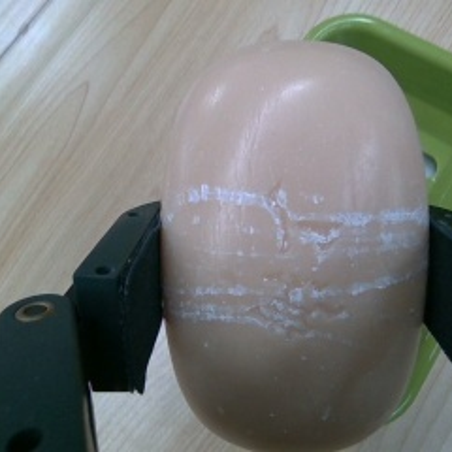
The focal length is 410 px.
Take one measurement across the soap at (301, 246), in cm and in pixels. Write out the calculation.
Physical span ≈ 5.2 cm
Edges: (162, 246), (426, 246)
Span in the image = 426 - 162 = 264 px
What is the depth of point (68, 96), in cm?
19.2
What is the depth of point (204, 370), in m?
0.078
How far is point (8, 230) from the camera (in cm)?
18.4
